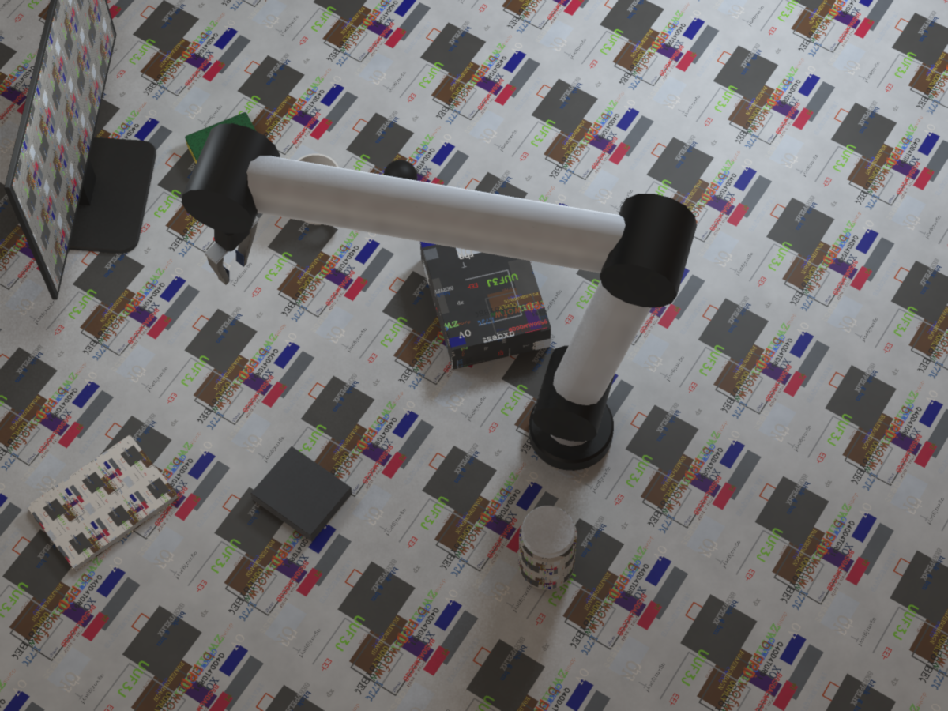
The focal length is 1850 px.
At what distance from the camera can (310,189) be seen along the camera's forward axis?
7.864 ft

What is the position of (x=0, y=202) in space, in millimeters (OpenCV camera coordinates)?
(-791, -255, 3090)

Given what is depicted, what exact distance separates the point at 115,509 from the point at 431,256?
0.635m

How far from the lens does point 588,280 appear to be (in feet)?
9.867

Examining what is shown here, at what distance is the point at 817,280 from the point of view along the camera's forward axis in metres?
3.002

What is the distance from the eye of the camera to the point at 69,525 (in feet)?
9.183

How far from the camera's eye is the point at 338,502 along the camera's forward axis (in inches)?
110.33

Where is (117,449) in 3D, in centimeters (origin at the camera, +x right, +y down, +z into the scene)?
(-55.1, 14.6, 285.7)

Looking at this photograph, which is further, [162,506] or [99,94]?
[99,94]

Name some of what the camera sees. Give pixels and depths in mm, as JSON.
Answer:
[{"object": "book", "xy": [102, 502], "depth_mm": 2816}]

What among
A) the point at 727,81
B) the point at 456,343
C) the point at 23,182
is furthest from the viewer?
the point at 727,81

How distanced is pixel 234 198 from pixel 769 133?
1113 mm

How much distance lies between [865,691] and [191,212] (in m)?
1.182

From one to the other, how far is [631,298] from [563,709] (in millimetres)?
670

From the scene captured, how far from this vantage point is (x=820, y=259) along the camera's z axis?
3020 mm

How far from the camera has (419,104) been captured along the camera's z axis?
124.93 inches

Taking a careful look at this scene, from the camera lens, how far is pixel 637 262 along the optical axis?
2.283 metres

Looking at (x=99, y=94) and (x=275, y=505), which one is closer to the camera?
(x=275, y=505)
